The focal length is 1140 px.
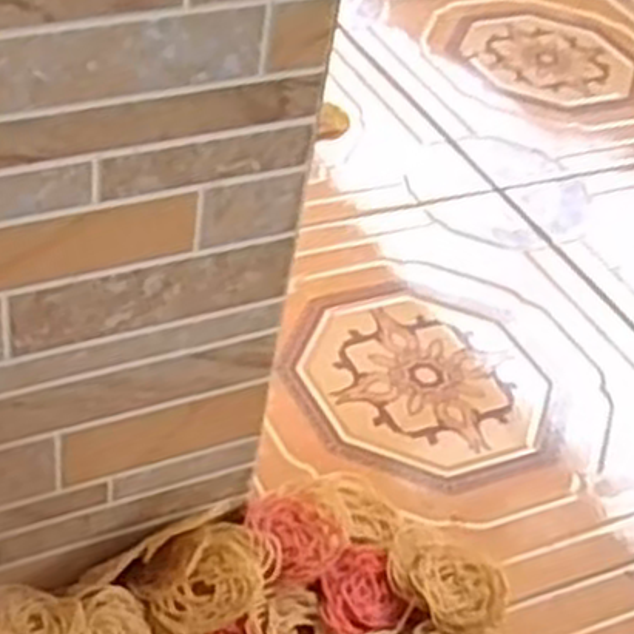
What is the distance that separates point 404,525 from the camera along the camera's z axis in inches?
29.50

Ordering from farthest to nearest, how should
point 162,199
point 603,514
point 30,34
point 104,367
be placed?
1. point 603,514
2. point 104,367
3. point 162,199
4. point 30,34

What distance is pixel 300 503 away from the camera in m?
0.726

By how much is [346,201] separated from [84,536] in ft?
1.647

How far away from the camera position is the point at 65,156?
1.592 ft

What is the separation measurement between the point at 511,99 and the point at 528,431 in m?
0.490

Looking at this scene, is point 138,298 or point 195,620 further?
point 195,620

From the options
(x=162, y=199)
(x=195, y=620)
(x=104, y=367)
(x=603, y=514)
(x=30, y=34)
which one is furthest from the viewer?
(x=603, y=514)

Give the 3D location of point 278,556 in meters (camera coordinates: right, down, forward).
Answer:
(-0.023, 0.144, 0.684)

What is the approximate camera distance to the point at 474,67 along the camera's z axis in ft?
4.225

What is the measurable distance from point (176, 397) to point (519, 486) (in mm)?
303

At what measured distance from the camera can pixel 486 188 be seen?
1.105 m

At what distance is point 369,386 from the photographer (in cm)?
87.2

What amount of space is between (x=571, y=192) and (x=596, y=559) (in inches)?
17.73

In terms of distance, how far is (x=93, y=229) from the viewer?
51.8 cm

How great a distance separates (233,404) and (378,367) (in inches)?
10.06

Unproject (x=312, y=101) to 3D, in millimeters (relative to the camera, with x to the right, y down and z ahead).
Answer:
(-3, -98, 527)

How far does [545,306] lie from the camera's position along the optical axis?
3.235ft

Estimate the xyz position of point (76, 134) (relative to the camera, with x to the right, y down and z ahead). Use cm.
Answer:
(-10.2, -7.7, 48.1)

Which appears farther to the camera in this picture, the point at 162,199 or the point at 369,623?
the point at 369,623

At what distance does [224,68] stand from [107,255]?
0.105 meters

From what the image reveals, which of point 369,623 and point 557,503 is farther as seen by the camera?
point 557,503

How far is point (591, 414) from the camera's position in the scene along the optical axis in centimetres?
89.4
